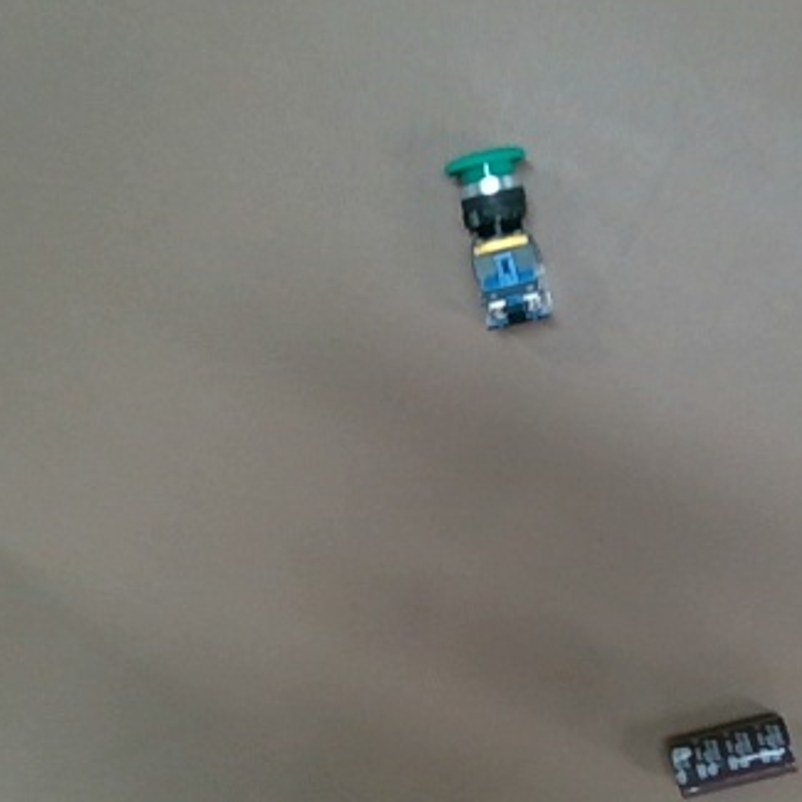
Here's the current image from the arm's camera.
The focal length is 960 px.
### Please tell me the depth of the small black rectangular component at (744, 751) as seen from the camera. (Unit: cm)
around 48.7 cm

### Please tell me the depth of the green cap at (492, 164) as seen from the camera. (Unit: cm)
around 42.7 cm

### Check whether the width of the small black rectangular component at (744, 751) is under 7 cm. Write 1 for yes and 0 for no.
1

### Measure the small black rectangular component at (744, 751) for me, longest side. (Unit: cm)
around 6.0 cm

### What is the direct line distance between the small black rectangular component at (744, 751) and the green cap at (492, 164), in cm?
around 31.2 cm

